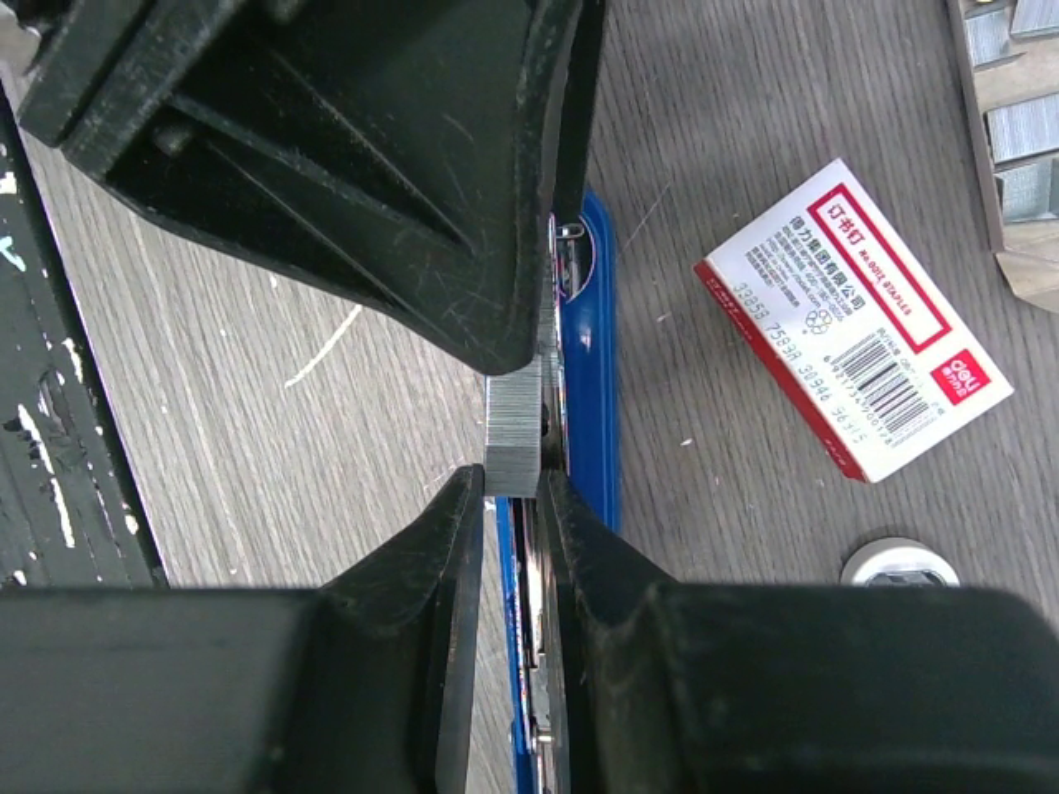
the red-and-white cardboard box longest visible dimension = 0.07 meters
